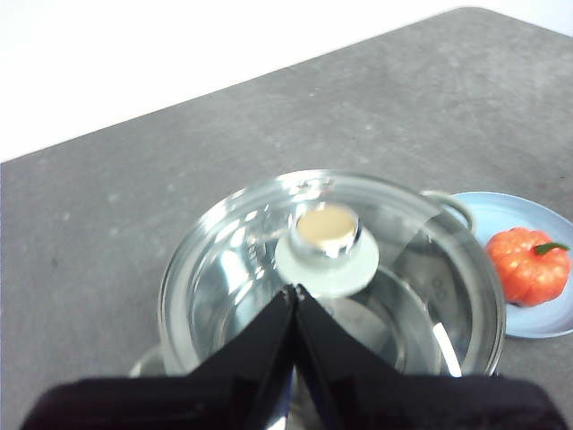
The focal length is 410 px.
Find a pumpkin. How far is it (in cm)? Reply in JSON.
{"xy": [528, 265], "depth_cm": 39.5}
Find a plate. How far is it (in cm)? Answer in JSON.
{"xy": [501, 210], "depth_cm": 52.0}
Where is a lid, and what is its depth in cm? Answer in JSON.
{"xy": [233, 269], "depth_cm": 35.8}
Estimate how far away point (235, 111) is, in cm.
75.1
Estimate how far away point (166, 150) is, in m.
0.674
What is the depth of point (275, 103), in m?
0.766
